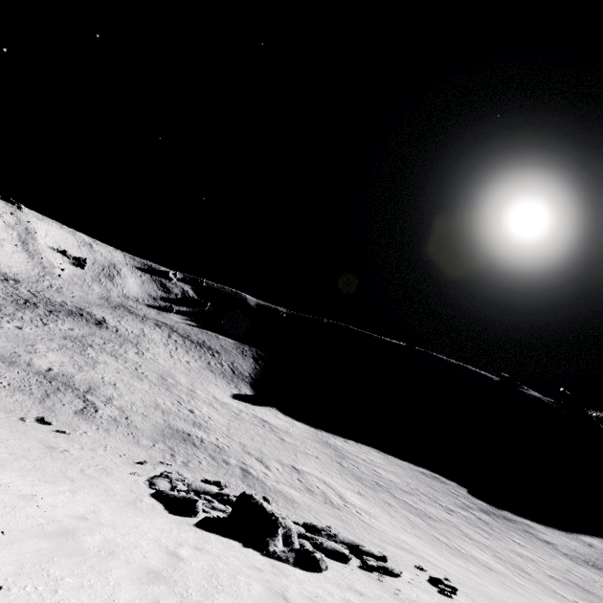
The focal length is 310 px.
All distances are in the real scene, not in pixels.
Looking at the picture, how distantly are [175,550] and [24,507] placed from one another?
320cm

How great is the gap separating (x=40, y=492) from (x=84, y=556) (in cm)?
393

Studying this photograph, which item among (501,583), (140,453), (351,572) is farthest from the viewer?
(501,583)

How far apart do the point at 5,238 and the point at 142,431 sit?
72.2 m

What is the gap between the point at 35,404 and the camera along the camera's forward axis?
1852 cm

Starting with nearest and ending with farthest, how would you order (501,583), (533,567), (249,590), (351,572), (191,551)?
(249,590)
(191,551)
(351,572)
(501,583)
(533,567)

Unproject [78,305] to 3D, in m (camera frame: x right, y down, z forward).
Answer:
(-41.49, 0.92, 56.53)

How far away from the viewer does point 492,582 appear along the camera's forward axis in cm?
1822

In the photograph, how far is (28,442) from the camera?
12.3 meters

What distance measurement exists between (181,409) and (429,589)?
79.4 feet

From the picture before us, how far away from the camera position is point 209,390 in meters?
44.6

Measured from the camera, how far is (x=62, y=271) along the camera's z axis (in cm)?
7279

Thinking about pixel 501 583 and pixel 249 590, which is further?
pixel 501 583

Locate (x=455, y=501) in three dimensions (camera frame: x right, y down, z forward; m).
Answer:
(17.25, 22.51, 34.58)

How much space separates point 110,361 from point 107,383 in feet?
28.4

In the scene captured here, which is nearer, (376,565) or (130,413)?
(376,565)

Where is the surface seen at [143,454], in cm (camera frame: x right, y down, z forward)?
(-883, 853, 1700)

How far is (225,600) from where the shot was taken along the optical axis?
523cm

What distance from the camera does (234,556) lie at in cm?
764

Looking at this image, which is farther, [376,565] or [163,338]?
[163,338]

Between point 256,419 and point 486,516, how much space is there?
2762cm

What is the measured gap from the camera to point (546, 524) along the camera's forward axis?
3739cm

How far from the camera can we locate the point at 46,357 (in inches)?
1111
